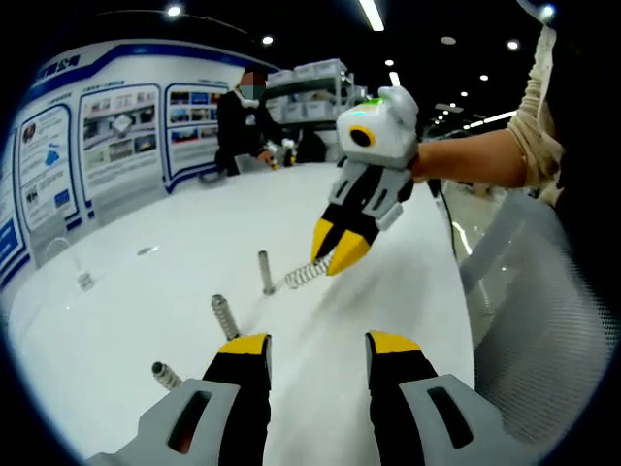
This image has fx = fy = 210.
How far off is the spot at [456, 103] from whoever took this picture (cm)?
384.0 cm.
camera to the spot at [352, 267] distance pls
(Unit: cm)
30.0 cm.
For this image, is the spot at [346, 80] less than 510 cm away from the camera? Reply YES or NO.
YES.
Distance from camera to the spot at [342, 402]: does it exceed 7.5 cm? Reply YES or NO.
YES.
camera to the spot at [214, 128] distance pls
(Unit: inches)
83.0 in.
